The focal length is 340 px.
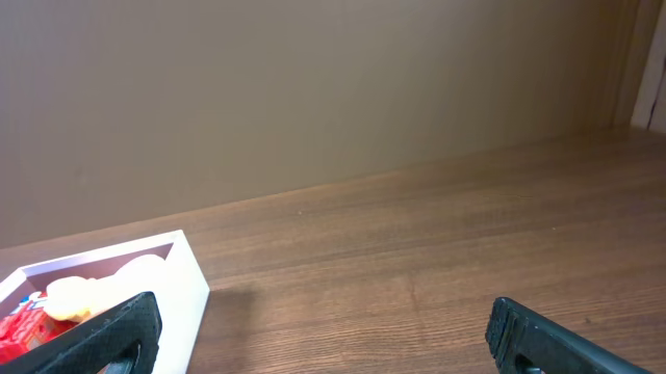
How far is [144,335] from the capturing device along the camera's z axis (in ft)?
0.278

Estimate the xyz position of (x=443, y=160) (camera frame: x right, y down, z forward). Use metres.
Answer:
(0.213, -0.048, 0.631)

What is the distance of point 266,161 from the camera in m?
0.612

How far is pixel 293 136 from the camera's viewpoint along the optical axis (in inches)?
23.41

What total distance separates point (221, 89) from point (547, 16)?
534 mm

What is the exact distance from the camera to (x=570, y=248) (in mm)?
362

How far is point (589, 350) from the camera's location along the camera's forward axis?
6.4 cm

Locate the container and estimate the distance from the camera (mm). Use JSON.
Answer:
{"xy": [183, 272], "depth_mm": 352}

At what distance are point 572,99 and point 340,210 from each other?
0.458 m

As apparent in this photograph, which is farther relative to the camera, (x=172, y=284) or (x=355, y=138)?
(x=355, y=138)

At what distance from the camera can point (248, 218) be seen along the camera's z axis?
572mm

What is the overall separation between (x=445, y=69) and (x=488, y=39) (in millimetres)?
78

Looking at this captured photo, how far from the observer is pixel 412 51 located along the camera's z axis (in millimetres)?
541

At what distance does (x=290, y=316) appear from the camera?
0.353m

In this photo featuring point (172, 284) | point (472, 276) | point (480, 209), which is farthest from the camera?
point (480, 209)

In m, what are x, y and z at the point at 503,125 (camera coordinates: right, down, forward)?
(0.313, -0.110, 0.606)

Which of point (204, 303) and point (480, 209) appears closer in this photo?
point (204, 303)

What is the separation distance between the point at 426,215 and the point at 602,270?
20.3 centimetres
